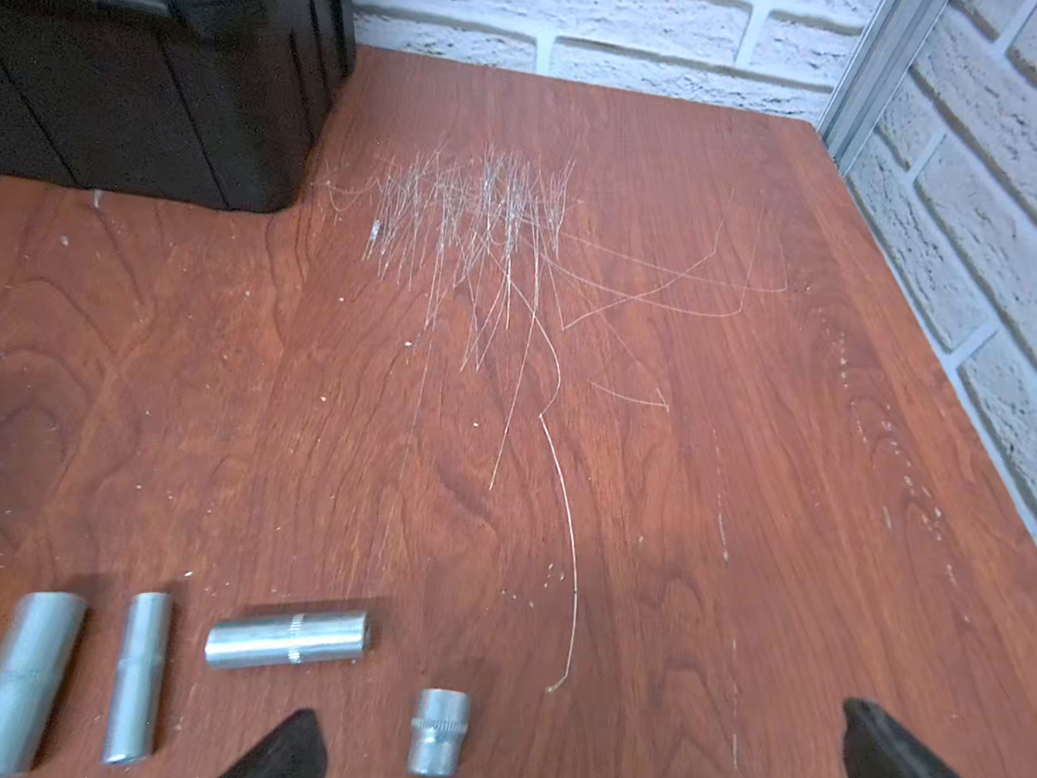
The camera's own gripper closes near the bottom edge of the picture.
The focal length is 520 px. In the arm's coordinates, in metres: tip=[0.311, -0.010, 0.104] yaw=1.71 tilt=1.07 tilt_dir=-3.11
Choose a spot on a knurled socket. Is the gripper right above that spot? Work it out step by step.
Knurled socket: at (439, 724)
Spot straight below the gripper: (538, 777)
Offset right in the picture ≈ -0.034 m
Offset up in the picture ≈ 0.012 m
Picture right, in the arm's axes = (cos(yaw), sin(yaw)) = (cos(1.71), sin(1.71)) = (-0.139, 0.990)
Picture up, in the arm's axes = (-sin(yaw), cos(yaw)) = (-0.990, -0.139)
Move = offset right × picture right + offset up × picture up = -0.034 × (-0.139, 0.990) + 0.012 × (-0.990, -0.139) = (-0.007, -0.035) m
Target = tip + move = (0.311, -0.010) + (-0.007, -0.035) = (0.304, -0.045) m
Distance to move = √((-0.007)² + (-0.035)²) = 0.036 m
Lined up (within 0.02 m)? 0.036 ≥ 0.02, so no
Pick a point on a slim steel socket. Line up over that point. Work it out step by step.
Slim steel socket: at (11, 711)
Spot straight below the gripper: (538, 777)
Offset right in the picture ≈ -0.152 m
Offset up in the picture ≈ 0.011 m
Picture right, in the arm's axes = (cos(yaw), sin(yaw)) = (cos(1.71), sin(1.71)) = (-0.139, 0.990)
Picture up, in the arm's axes = (-sin(yaw), cos(yaw)) = (-0.990, -0.139)
Move = offset right × picture right + offset up × picture up = -0.152 × (-0.139, 0.990) + 0.011 × (-0.990, -0.139) = (0.010, -0.152) m
Target = tip + move = (0.311, -0.010) + (0.010, -0.152) = (0.321, -0.162) m
Distance to move = √(0.010² + (-0.152)²) = 0.152 m
Lined up before moving (within 0.02 m)? 0.152 ≥ 0.02, so no
